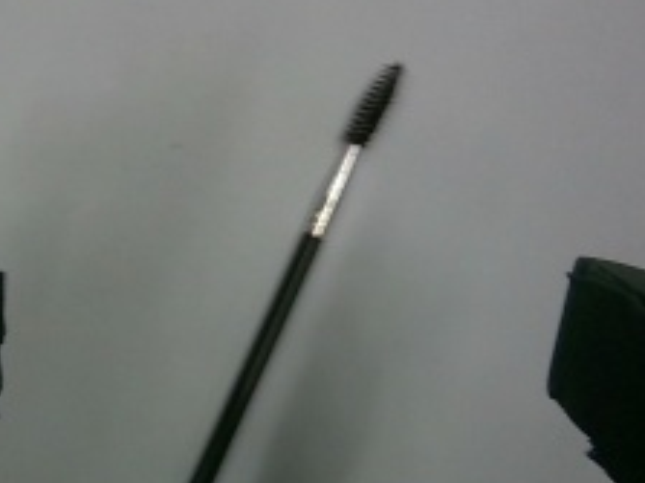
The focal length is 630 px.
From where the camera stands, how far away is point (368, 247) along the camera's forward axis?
18.3 centimetres

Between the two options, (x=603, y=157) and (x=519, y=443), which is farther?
(x=603, y=157)

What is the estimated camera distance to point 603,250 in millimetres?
188

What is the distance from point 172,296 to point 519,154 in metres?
0.108

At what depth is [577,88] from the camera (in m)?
0.199

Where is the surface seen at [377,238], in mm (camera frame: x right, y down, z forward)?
(15, -1, 184)

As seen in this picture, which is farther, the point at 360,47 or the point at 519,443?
the point at 360,47

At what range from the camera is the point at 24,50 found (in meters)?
0.190

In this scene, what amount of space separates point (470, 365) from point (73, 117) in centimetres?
13.6

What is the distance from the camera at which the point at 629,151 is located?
19.6 cm

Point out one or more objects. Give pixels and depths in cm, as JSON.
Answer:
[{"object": "thin black mascara wand", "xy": [261, 348], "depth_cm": 17.3}]

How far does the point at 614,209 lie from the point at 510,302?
4.0cm

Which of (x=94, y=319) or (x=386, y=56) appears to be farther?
(x=386, y=56)

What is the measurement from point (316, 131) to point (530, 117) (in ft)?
0.203

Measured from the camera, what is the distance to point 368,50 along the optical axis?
0.197 m

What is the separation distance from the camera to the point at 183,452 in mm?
164

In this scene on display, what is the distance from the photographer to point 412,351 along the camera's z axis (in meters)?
0.177

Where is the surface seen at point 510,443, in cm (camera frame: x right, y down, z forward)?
(4.8, 5.3, 17.3)
